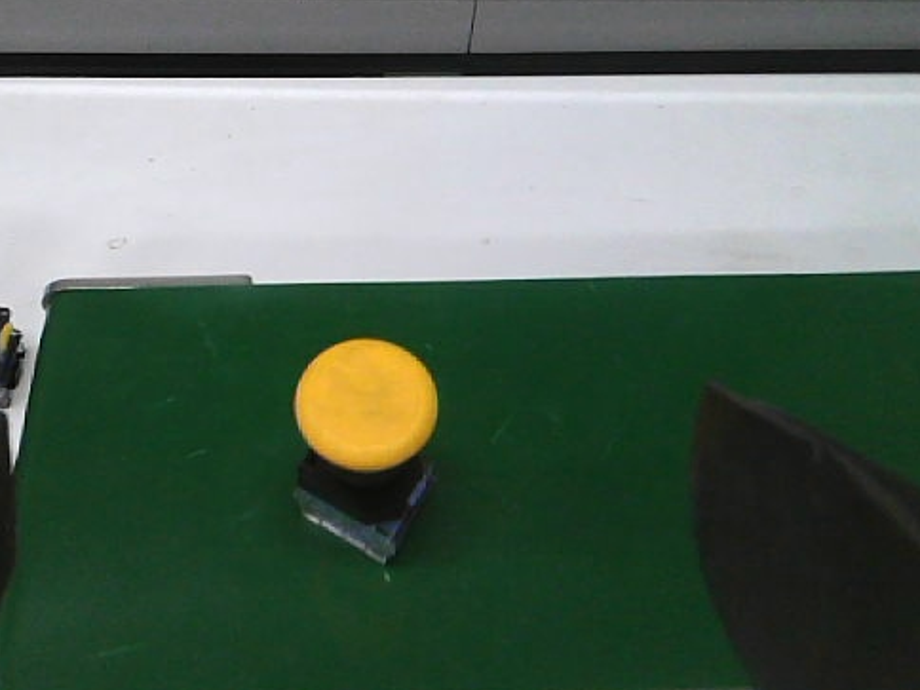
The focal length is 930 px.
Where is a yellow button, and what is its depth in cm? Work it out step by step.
Position in the image: (364, 396)
Edges: (295, 404), (436, 404)
Apparent span = 436 − 295 = 141 px
Actual span ≈ 3.8 cm
Distance from the camera = focal length × actual span ÷ apparent span = 930 × 3.8 ÷ 141 = 25.1 cm
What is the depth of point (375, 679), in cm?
26.9
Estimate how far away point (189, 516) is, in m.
0.299
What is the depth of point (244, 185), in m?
0.471
